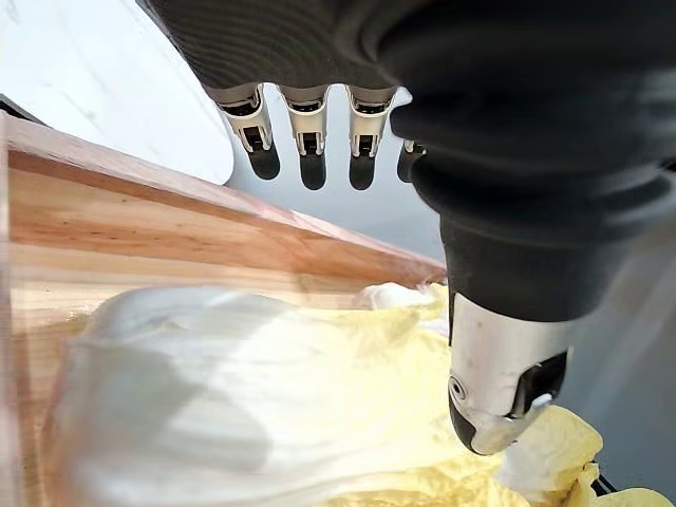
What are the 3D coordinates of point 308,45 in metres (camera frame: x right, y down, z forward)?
(-0.008, -0.047, 0.070)

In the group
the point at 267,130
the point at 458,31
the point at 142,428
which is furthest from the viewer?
the point at 267,130

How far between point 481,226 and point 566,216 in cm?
1.4

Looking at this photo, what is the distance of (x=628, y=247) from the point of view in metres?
0.062

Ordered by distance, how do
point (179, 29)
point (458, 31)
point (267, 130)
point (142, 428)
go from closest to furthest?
point (458, 31)
point (179, 29)
point (142, 428)
point (267, 130)

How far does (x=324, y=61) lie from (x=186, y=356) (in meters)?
0.121

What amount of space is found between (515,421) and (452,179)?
7.4 cm

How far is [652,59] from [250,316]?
16.4cm

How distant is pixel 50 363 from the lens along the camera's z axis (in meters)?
0.131

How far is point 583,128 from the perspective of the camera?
0.047 meters

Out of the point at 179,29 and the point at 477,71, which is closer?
the point at 477,71

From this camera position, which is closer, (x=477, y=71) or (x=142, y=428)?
(x=477, y=71)

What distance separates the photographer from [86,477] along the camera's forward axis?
0.104m

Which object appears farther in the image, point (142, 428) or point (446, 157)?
point (142, 428)

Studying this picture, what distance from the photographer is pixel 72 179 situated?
130 mm

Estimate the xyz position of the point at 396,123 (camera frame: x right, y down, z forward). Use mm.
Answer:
(10, -29, 66)

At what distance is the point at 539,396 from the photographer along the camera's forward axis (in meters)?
0.086

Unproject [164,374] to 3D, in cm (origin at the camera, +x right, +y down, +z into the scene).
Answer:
(-7.1, 4.3, 12.5)

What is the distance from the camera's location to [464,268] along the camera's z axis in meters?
0.076

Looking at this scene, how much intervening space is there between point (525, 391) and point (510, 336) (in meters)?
0.019

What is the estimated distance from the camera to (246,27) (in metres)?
0.068

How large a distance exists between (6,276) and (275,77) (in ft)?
0.347

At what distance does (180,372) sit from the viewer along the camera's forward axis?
128 mm
